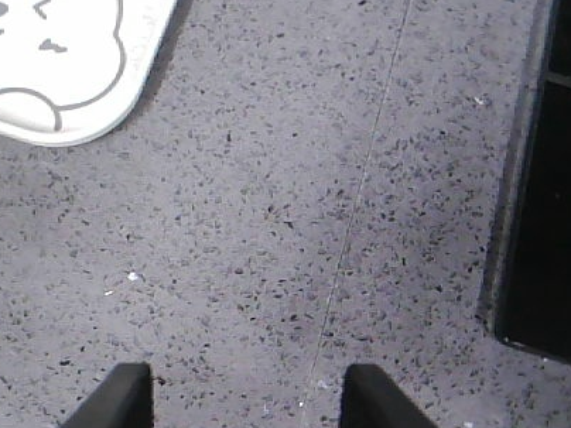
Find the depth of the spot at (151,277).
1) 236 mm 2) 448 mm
1
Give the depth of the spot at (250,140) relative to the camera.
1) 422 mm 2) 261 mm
2
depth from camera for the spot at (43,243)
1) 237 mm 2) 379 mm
1
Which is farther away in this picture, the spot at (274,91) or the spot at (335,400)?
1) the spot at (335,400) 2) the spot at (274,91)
2
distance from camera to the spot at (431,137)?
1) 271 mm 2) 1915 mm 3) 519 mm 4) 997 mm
1
